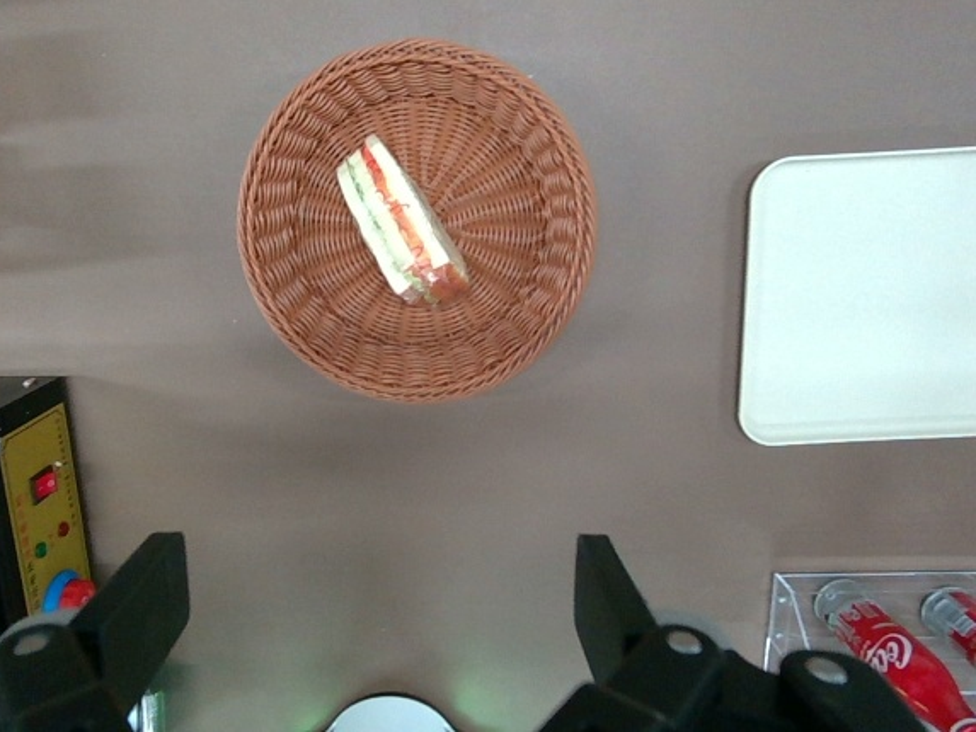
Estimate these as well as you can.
the basket at pixel (288, 280) width, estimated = 29.0 cm.
tray pixel = (866, 298)
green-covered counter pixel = Green-covered counter not visible.
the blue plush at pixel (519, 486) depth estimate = Not in frame.
sandwich position in the image = (402, 227)
